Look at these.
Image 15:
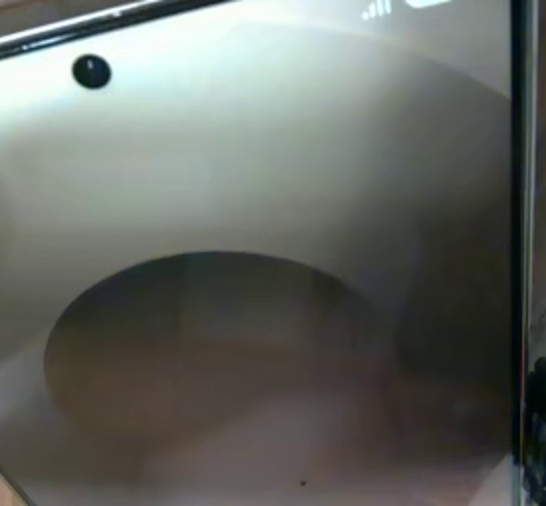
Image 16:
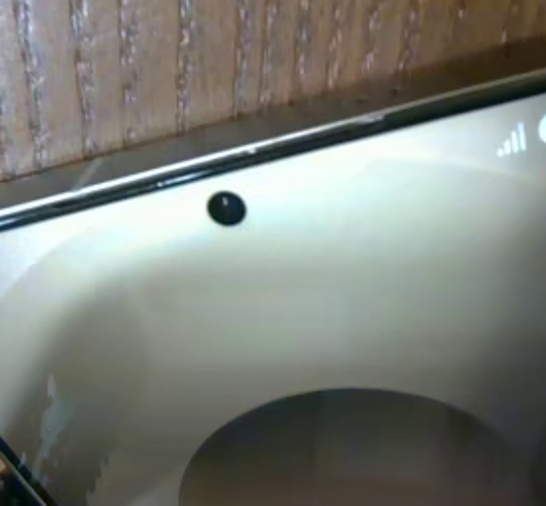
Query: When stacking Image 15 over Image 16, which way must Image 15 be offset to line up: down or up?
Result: down
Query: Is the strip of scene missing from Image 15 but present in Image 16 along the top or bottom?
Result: top
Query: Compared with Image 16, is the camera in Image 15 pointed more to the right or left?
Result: right
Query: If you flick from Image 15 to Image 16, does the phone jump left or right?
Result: right
